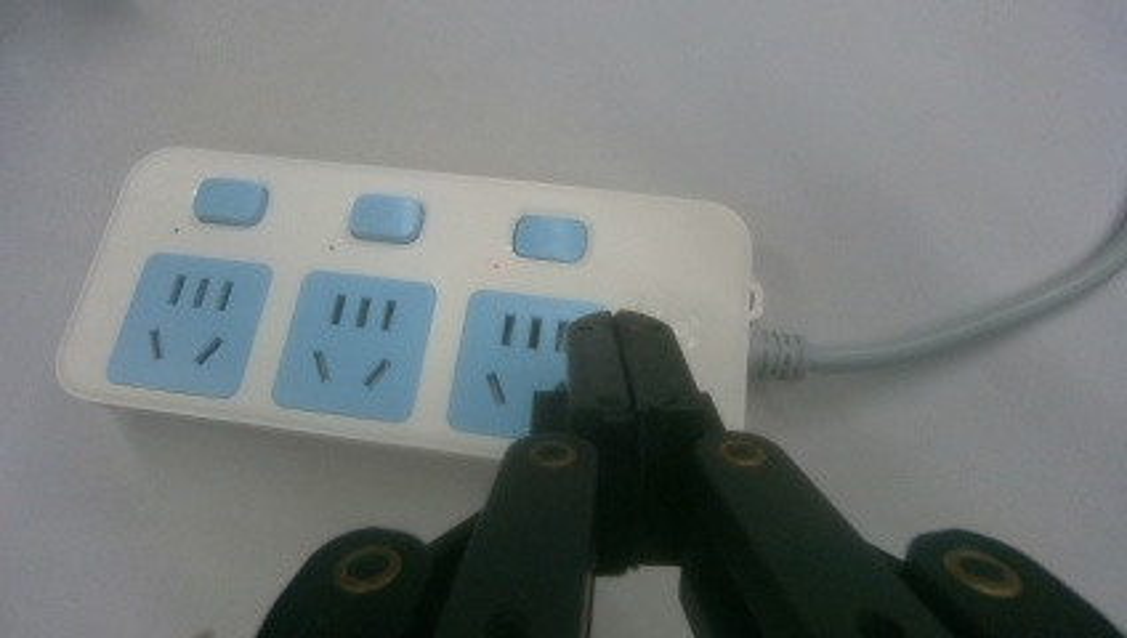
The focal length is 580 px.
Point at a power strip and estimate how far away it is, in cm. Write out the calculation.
Pixel: (333, 299)
Endpoints: (398, 441), (426, 174)
Size in the image = √((426 - 398)² + (441 - 174)²) = 268 px
True size ≈ 6.8 cm
Depth = focal length · true size / size in the image = 580 · 6.8 / 268 = 14.7 cm
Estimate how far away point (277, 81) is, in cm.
19.5
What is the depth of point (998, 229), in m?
0.17
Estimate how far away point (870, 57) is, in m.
0.19
